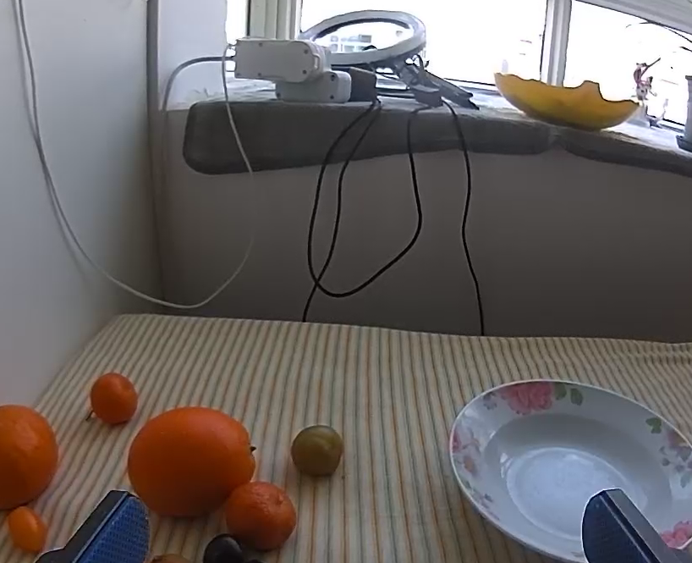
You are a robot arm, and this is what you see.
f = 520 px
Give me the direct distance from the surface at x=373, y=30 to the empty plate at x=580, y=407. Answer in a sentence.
That's roughly 87.8cm.
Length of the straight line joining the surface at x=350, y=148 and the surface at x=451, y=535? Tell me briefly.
Estimated: 41.7cm.
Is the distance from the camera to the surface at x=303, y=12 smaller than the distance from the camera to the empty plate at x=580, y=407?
No
